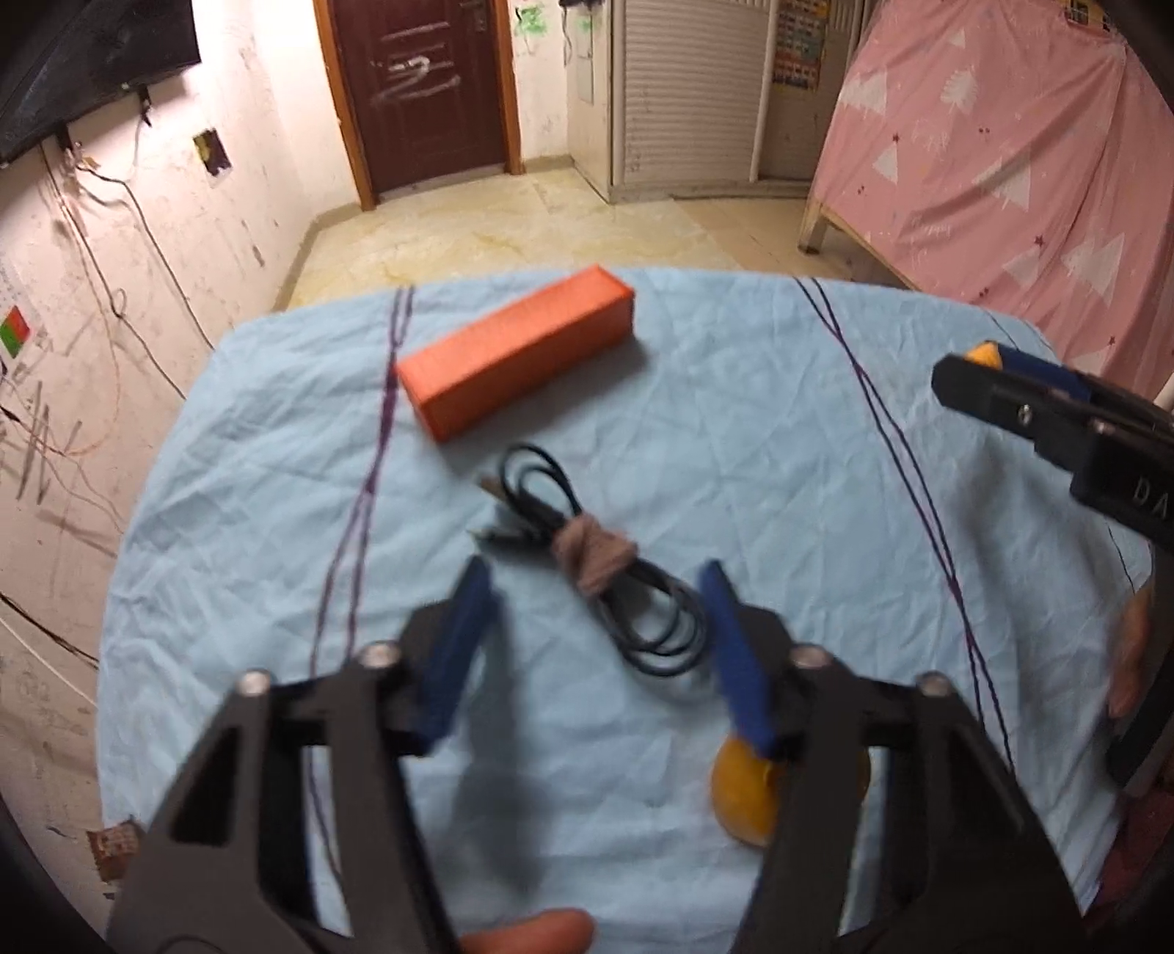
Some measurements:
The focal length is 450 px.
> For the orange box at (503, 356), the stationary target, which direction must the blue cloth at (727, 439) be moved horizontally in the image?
left
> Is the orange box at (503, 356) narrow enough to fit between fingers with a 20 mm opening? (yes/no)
no
